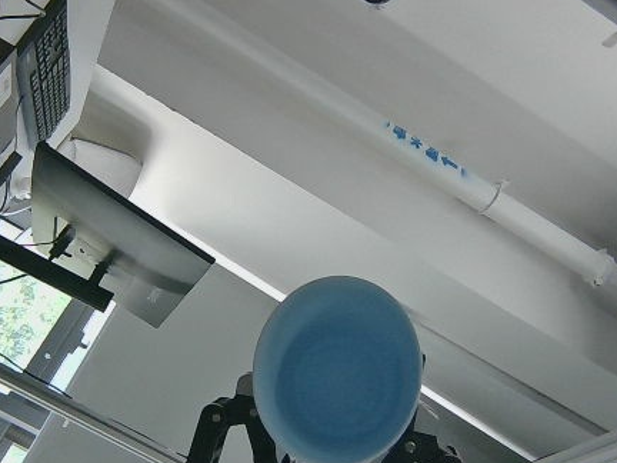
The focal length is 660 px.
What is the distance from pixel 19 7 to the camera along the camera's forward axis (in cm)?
98.9

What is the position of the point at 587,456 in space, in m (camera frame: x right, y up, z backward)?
(0.370, -0.300, -0.899)

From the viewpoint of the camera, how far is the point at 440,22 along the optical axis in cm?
259.3

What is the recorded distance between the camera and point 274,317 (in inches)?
12.04

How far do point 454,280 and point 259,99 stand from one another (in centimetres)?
100.2

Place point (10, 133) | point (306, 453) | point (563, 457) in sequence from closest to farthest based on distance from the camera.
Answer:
point (306, 453) < point (563, 457) < point (10, 133)

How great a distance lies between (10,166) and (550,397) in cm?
245.3

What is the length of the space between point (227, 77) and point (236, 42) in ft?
0.44

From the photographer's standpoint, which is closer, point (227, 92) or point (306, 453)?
point (306, 453)

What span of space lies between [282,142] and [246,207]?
0.976ft

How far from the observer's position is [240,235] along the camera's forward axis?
2.70 meters

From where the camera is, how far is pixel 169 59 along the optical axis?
7.936 feet

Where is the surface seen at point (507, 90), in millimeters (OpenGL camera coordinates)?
(785, 555, -2711)

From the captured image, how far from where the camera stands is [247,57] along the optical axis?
8.113 feet

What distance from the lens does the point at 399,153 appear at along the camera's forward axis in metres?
2.59

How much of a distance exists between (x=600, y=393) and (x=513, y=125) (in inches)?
45.19

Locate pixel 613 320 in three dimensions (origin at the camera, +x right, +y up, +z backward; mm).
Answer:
(1243, -367, -2796)

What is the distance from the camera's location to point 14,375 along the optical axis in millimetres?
1247

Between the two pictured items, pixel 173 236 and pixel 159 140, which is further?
pixel 159 140

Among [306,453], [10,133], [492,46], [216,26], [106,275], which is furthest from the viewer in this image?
[492,46]

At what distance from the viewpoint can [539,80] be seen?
265.0 cm

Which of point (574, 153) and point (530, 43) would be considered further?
point (574, 153)

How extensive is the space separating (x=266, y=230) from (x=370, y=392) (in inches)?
92.46
